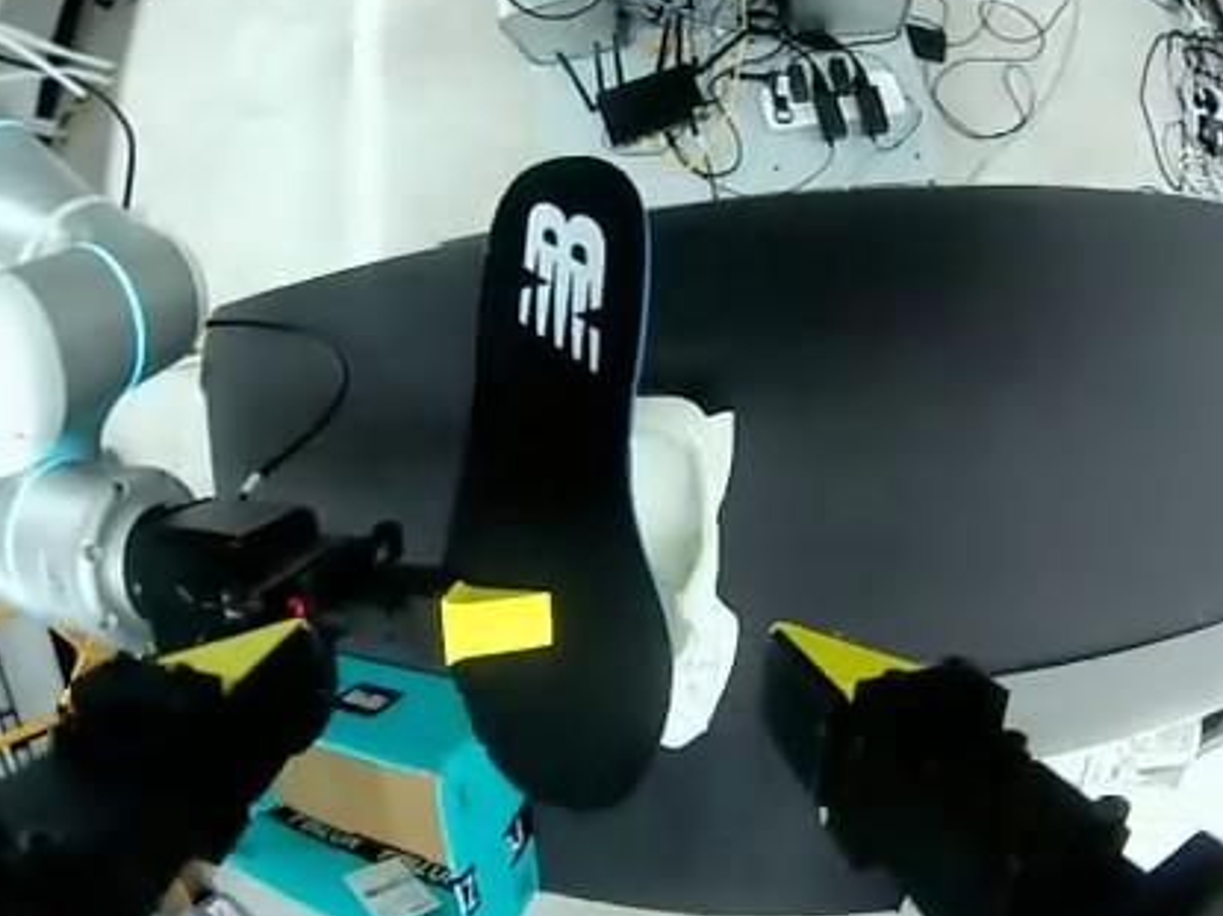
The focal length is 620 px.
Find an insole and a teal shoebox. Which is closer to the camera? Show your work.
Insole: at (567, 717), depth ≈ 22.2 cm
Teal shoebox: at (396, 784), depth ≈ 60.5 cm
Comparison: 22.2 < 60.5
Closer: insole
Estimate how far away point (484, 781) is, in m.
0.462
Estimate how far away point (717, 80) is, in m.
1.038
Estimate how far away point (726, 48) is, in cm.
100.0
